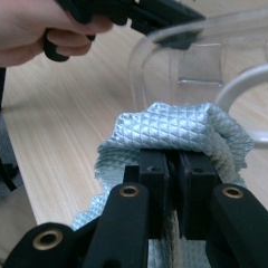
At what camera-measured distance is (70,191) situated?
211 mm

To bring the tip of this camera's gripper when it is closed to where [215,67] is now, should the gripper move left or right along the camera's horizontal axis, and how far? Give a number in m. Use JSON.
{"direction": "right", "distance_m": 0.088}

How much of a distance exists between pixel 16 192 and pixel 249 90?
33.0 cm

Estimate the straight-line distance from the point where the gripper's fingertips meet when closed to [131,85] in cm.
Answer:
19.1

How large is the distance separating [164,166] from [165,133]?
0.01 meters

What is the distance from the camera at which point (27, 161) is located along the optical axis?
0.785 feet

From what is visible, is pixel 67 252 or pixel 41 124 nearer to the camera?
pixel 67 252

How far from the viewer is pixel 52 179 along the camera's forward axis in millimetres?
221

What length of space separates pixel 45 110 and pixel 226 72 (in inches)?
8.56

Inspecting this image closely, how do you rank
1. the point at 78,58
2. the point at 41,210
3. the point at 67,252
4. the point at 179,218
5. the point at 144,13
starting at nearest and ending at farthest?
the point at 67,252 < the point at 179,218 < the point at 144,13 < the point at 41,210 < the point at 78,58

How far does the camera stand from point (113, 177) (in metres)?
0.11

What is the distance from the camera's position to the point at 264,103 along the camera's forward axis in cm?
24.4

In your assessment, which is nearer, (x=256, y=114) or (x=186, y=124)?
(x=186, y=124)

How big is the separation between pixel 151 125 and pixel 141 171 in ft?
0.07

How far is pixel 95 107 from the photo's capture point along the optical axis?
0.28 metres

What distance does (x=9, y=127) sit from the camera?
27.4 centimetres

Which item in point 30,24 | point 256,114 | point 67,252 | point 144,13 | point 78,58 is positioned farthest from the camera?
point 78,58

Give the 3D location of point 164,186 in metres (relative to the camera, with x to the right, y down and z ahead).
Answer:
(0.010, 0.016, 0.076)

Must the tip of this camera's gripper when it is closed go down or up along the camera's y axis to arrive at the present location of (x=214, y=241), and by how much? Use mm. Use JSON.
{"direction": "down", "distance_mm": 23}

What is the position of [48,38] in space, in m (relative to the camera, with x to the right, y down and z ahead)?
(-0.070, -0.079, 0.203)

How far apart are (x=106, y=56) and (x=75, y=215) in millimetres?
228

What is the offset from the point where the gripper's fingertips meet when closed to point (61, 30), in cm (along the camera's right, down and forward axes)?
(-6.9, -8.9, 7.8)

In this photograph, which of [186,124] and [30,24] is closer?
[186,124]

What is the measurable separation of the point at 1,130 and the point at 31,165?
3.714 feet

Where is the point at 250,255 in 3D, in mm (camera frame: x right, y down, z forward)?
(23, 24, 47)

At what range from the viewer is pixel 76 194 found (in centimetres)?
20.8

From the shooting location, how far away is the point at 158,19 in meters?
0.14
